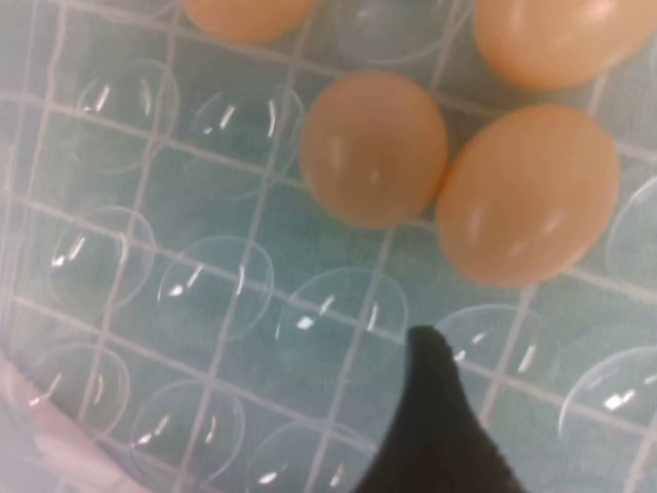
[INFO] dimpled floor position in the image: (x=216, y=287)
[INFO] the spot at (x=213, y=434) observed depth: 231 mm.
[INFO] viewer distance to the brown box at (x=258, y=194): Brown box not found.
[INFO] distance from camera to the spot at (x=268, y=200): 218 mm.
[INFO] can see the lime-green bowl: N.
